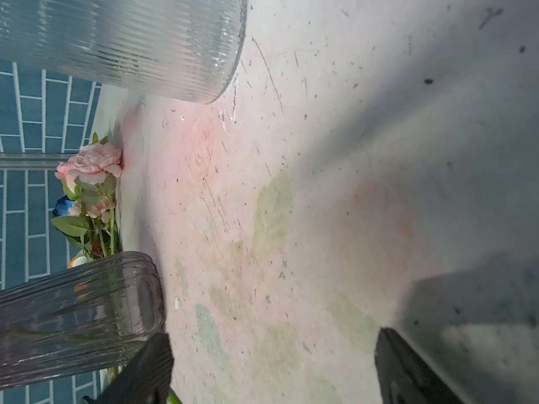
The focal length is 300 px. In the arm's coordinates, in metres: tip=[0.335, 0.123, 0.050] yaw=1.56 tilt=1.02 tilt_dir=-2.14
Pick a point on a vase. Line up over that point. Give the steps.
Vase: pixel (74, 322)
Going straight down, the gripper lands at: (348, 308)
Error right in the image ≈ -0.246 m
Error up in the image ≈ -0.078 m
Image right, in the arm's axes = (cos(yaw), sin(yaw)) = (cos(1.56), sin(1.56)) = (0.011, 1.000)
Image up, in the arm's axes = (-sin(yaw), cos(yaw)) = (-1.000, 0.011)
Move = error right · image right + error up · image up = -0.246 · (0.011, 1.000) + (-0.078) · (-1.000, 0.011) = (0.075, -0.247) m
Target = tip + move = (0.335, 0.123) + (0.075, -0.247) = (0.410, -0.124) m
Distance to move = √(0.075² + (-0.247)²) = 0.258 m
Already lined up (within 0.02 m)? 0.258 ≥ 0.02, so no
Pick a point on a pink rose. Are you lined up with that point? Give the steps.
Pink rose: pixel (97, 161)
Going straight down, the gripper lands at: (348, 308)
Error right in the image ≈ -0.403 m
Error up in the image ≈ 0.066 m
Image right, in the arm's axes = (cos(yaw), sin(yaw)) = (cos(1.56), sin(1.56)) = (0.011, 1.000)
Image up, in the arm's axes = (-sin(yaw), cos(yaw)) = (-1.000, 0.011)
Move = error right · image right + error up · image up = -0.403 · (0.011, 1.000) + 0.066 · (-1.000, 0.011) = (-0.070, -0.402) m
Target = tip + move = (0.335, 0.123) + (-0.070, -0.402) = (0.265, -0.279) m
Distance to move = √((-0.070)² + (-0.402)²) = 0.408 m
Lined up (within 0.02 m)? 0.408 ≥ 0.02, so no
